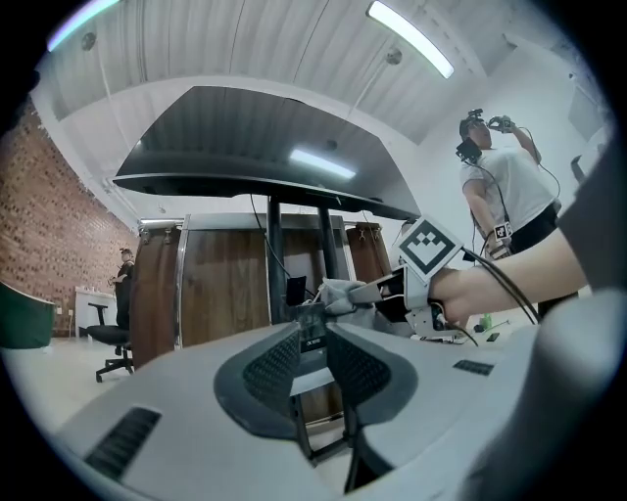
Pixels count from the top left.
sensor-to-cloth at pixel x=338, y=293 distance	0.28 meters
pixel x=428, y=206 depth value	2.28 meters
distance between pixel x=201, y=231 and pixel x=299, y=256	0.49 meters
